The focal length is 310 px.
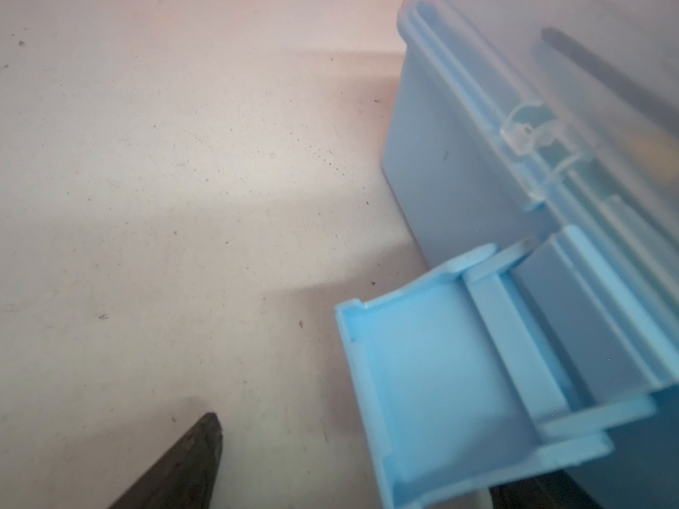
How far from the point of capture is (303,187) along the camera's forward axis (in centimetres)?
16.2

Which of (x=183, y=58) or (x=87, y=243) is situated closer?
(x=87, y=243)

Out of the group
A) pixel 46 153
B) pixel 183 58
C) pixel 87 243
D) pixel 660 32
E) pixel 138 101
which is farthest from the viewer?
pixel 183 58

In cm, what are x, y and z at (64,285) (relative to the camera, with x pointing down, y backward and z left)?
(1.1, -12.0, 10.3)

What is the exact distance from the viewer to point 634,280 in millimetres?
59

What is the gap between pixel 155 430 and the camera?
0.324 ft

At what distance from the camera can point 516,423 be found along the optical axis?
68mm

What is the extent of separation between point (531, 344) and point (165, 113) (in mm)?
203

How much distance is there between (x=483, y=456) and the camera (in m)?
0.068

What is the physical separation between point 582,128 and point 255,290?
4.53 inches

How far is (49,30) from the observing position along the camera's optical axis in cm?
21.1

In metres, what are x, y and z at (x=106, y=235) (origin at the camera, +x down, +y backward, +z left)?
(-0.007, -0.133, 0.097)

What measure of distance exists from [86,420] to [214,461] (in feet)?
0.143

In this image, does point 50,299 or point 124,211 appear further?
point 124,211

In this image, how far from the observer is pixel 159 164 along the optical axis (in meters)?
0.158

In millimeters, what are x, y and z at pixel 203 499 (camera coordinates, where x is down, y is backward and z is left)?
(62, -85, 37)

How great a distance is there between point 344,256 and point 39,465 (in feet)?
0.381

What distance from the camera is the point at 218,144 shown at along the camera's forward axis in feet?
0.562

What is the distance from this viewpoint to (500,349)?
7.4 cm

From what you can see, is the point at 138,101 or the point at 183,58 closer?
the point at 138,101

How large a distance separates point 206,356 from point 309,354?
0.120ft

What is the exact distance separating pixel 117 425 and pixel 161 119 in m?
0.146

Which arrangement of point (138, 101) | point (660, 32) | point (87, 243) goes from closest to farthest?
point (660, 32)
point (87, 243)
point (138, 101)
